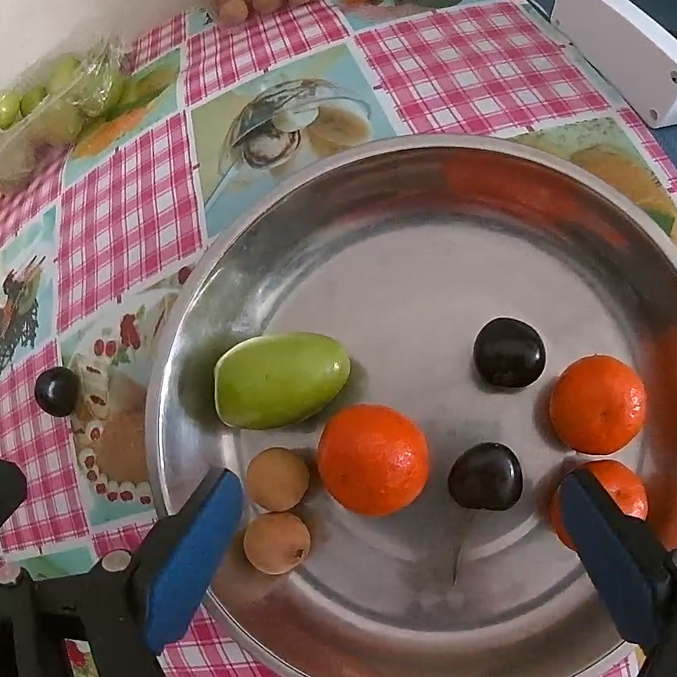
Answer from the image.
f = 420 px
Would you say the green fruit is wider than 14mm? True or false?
True
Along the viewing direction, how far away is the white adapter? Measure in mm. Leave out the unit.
163
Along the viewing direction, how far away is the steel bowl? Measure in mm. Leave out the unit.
180
